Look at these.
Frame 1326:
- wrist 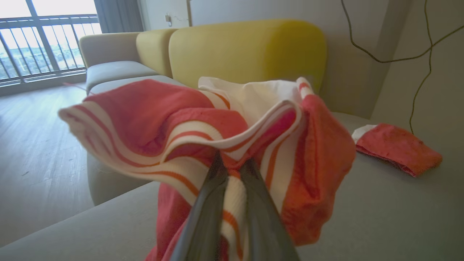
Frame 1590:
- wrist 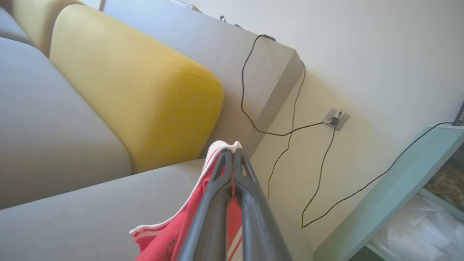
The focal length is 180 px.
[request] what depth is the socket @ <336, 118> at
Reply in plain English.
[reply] The depth is 805 millimeters.
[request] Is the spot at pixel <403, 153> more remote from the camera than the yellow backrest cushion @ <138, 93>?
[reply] Yep.
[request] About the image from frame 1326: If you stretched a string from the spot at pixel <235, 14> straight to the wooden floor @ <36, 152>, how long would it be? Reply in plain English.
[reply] approx 1620 millimeters
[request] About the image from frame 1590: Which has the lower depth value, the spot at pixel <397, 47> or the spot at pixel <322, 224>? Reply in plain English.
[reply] The closer one is the spot at pixel <397, 47>.
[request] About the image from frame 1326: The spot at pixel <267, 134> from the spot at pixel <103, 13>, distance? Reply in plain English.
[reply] They're about 3846 millimeters apart.
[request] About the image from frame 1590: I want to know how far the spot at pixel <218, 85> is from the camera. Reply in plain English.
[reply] 719 millimeters, roughly.
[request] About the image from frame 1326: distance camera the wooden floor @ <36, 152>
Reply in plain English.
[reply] It's roughly 1141 millimeters from the lens.
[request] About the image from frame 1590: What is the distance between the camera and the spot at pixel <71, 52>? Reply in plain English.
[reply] I'd estimate 860 millimeters.
